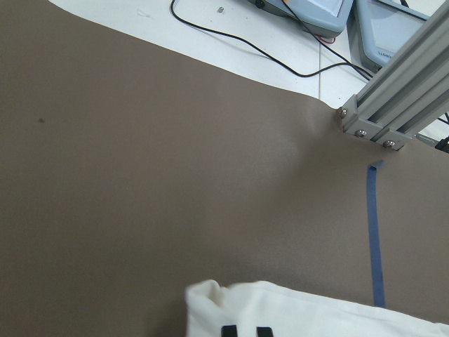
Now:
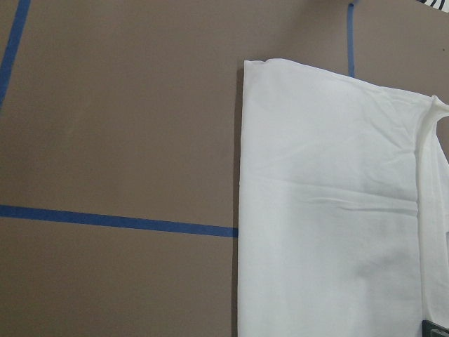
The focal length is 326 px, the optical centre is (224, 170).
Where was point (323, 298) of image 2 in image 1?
out of view
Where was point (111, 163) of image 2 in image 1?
out of view
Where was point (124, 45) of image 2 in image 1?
out of view
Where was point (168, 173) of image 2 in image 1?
out of view
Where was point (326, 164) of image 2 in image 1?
out of view
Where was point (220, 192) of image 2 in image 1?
out of view
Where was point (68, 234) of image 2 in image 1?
out of view
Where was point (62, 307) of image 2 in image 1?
out of view
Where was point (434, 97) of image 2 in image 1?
out of view
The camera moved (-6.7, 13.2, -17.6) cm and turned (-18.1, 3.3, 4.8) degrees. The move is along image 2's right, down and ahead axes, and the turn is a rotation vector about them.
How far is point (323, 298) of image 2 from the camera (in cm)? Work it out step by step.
In image 1: out of view, so can't triangulate
Depth ≈ 35.2 cm
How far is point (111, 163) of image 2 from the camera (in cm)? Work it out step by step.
In image 1: out of view, so can't triangulate
Depth ≈ 31.8 cm
